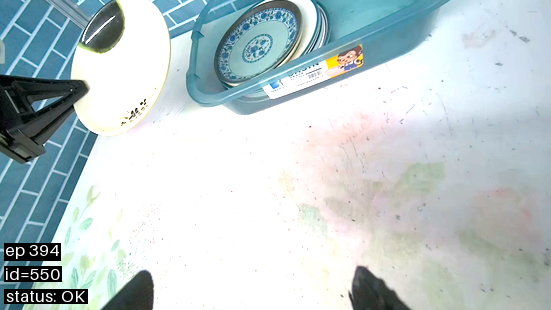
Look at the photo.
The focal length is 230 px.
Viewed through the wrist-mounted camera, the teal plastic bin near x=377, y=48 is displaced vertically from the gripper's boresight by 2.4 inches up.
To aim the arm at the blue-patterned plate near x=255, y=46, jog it 0.5 inches to the right and 2.0 inches up.
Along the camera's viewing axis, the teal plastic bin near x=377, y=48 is 10.7 inches out.
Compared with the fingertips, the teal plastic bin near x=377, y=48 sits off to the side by 6.0 inches to the right.
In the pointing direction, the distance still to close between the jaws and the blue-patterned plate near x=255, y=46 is 13.7 inches.
